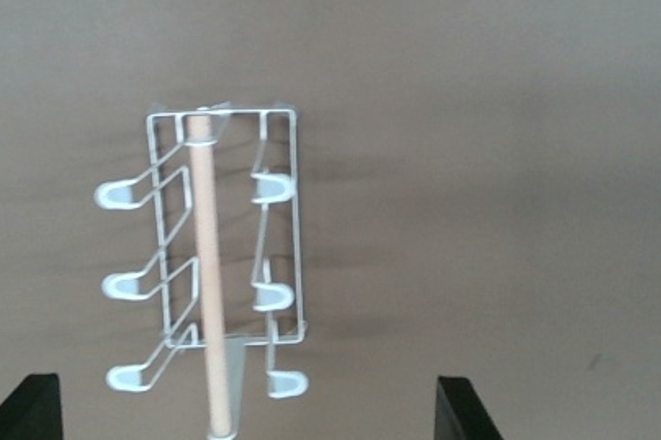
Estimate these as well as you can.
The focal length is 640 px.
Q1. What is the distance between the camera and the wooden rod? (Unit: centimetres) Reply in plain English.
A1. That's 40.8 centimeters.

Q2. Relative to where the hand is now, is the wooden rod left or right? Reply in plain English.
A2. Left, judging by the image.

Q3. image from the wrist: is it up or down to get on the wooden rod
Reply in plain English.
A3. Nudge it up.

